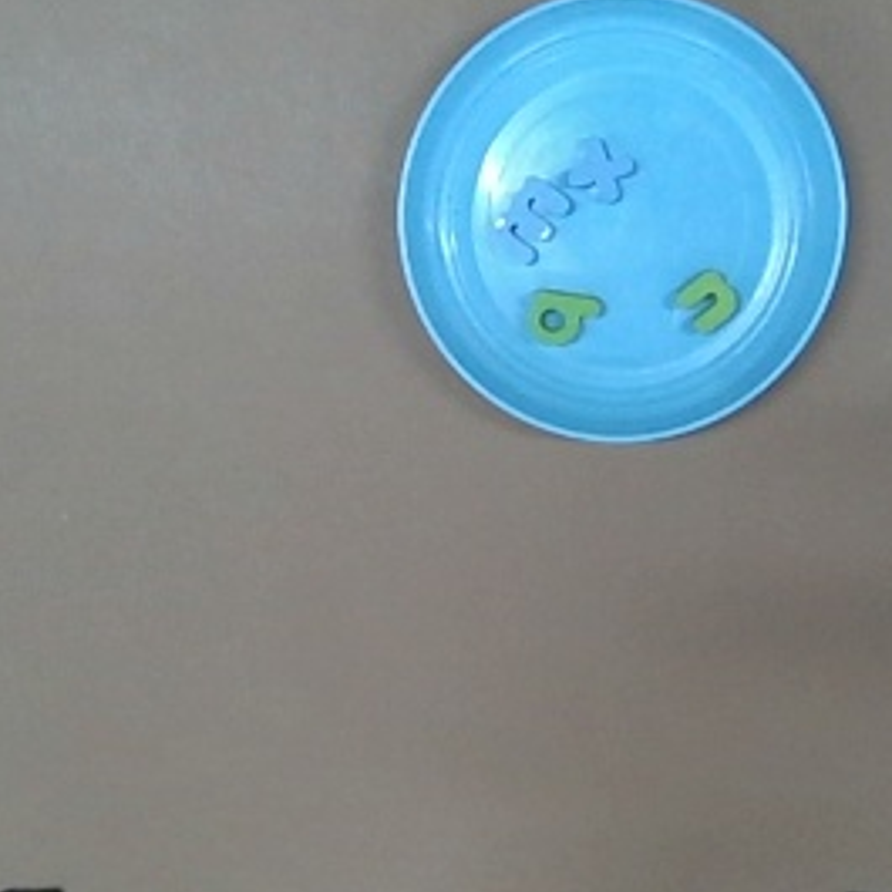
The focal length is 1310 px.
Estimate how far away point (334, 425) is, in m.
0.629
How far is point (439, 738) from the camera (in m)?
0.654
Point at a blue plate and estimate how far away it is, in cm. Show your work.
Location: (627, 183)
Endpoints: (402, 215), (846, 215)
Span in the image = 846 - 402 = 444 px
True span ~ 19.9 cm
Distance from the camera = focal length * true span / span in the image = 1310 * 19.9 / 444 = 58.7 cm
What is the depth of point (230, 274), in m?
0.618
